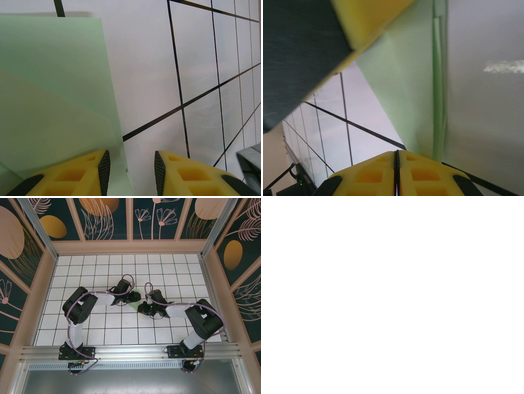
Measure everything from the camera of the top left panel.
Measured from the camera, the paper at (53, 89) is 78 mm away.
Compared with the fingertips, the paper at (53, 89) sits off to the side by 39 mm left.
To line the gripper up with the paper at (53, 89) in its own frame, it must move 41 mm up.
